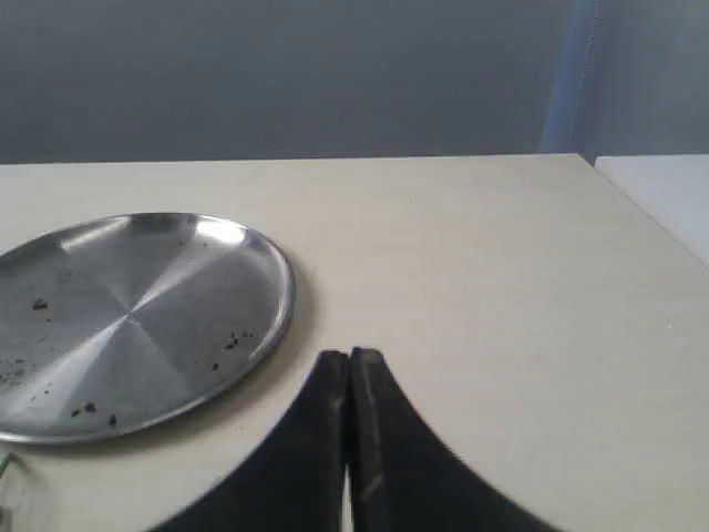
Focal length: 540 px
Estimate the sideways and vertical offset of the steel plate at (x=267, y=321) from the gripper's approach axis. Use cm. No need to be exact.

It's 6 centimetres left and 12 centimetres down in the gripper's frame.

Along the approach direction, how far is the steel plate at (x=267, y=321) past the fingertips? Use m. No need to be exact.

About 0.25 metres, forward only.

